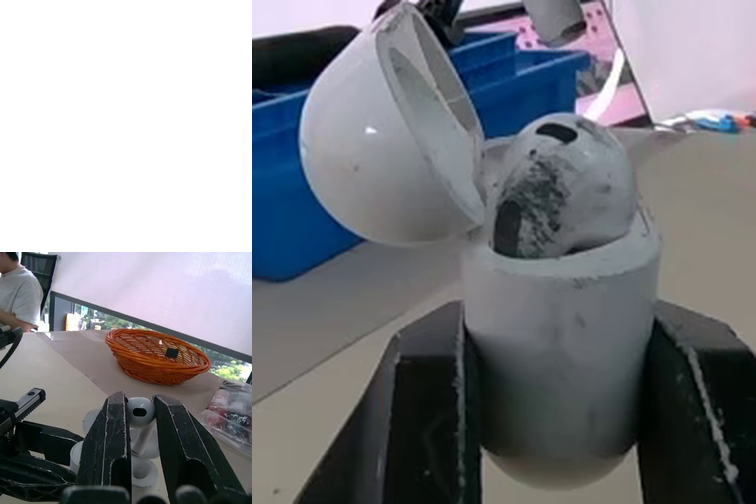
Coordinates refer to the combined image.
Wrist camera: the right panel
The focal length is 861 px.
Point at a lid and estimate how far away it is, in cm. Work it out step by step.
Position in the image: (387, 125)
Edge pixels: (341, 52), (441, 238)
Span in pixels = sqrt((441 - 341)**2 + (238 - 52)**2) = 211 px
Real span ~ 1.9 cm
Depth = focal length * real span / span in pixels = 861 * 1.9 / 211 = 7.8 cm
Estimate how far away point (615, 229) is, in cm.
8.0
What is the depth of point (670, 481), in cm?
7.6
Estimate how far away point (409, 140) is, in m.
0.073
